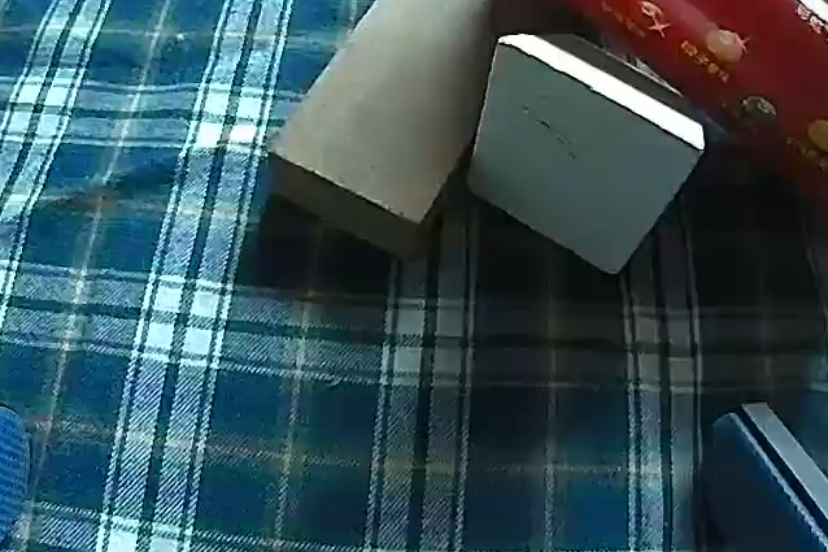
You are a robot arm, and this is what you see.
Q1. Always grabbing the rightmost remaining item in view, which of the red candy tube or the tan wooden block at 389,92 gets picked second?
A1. the tan wooden block

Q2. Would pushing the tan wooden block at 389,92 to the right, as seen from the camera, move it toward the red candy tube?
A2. yes

